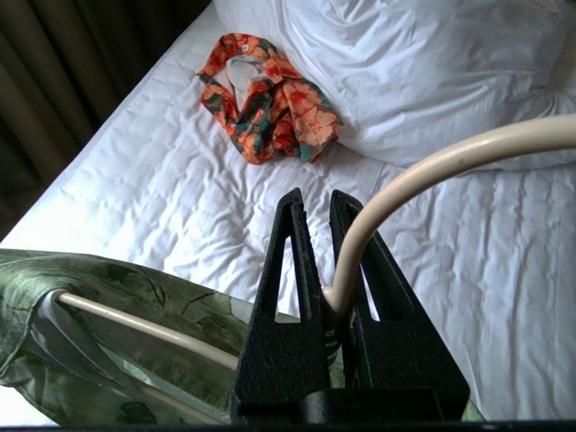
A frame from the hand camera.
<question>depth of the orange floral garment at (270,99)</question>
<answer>About 0.877 metres</answer>
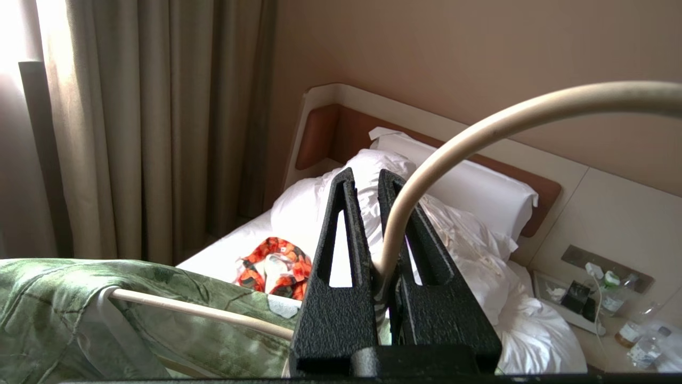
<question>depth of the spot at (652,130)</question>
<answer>About 1.314 metres</answer>
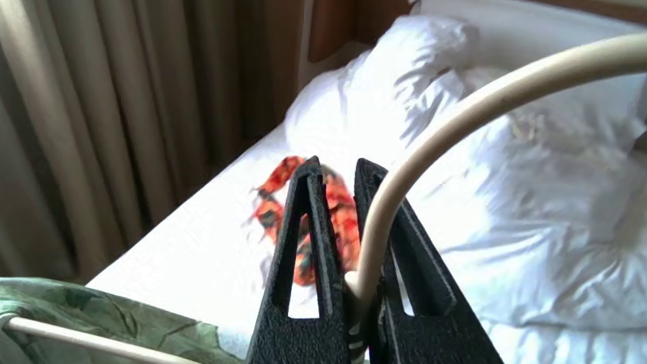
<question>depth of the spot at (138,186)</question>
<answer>About 1.850 metres</answer>
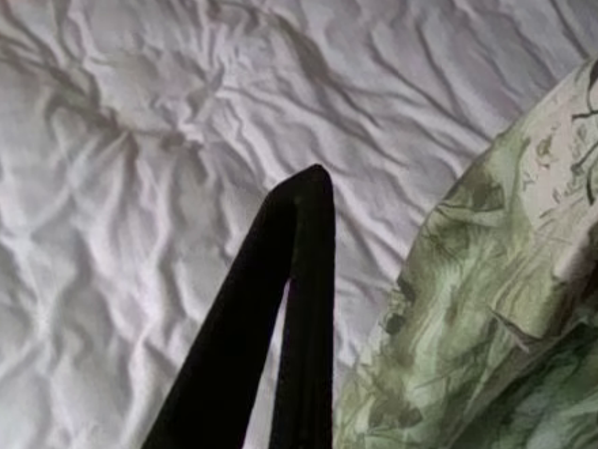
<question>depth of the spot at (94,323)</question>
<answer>About 0.775 metres</answer>
